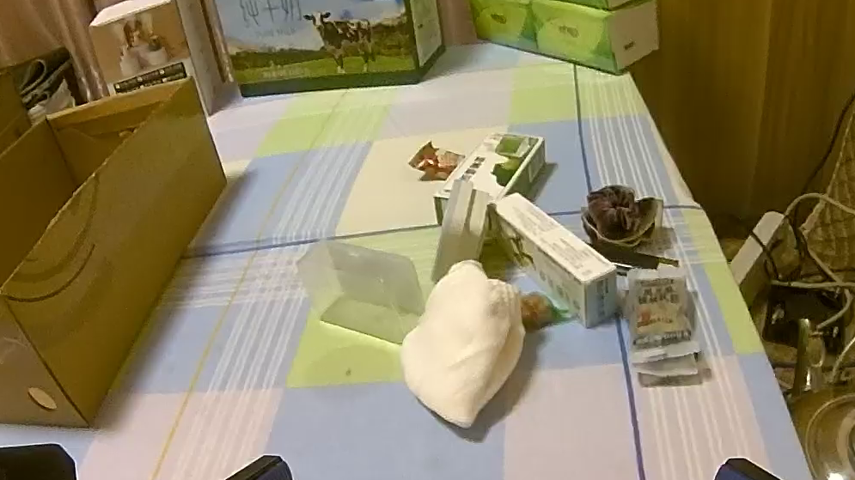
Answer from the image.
**Question:** In this photo, would you say the blue milk carton at (316, 7) is down or up from the long white carton at (579, 278)?
**Answer:** Up

**Question:** Seen in the photo, is the blue milk carton at (316, 7) positioned left or right of the long white carton at (579, 278)?
**Answer:** Left

**Question:** if the fingers only open to 0.97 inches, is the long white carton at (579, 278) narrow enough for them?
**Answer:** No

**Question:** Relative to where the blue milk carton at (316, 7) is, is the long white carton at (579, 278) closer to the lens or farther from it?
**Answer:** Closer

